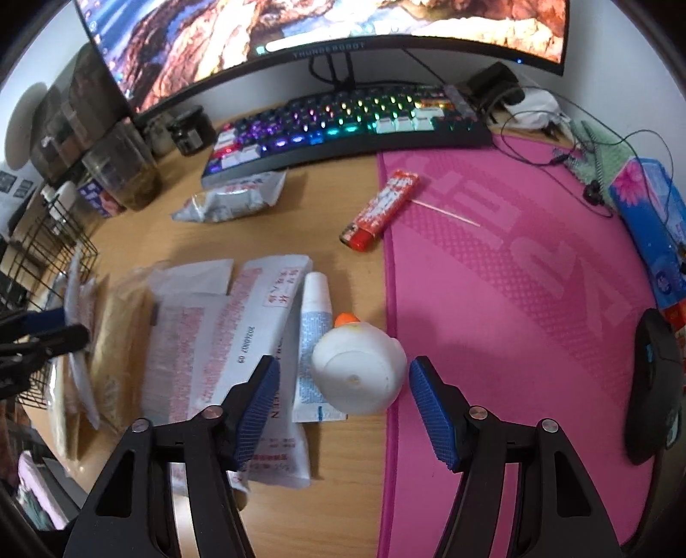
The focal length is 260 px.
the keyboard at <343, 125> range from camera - 22.4 cm
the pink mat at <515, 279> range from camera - 14.7 cm
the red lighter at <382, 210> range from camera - 17.6 cm
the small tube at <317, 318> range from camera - 14.4 cm
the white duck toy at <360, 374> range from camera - 10.8 cm
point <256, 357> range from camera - 12.8 cm
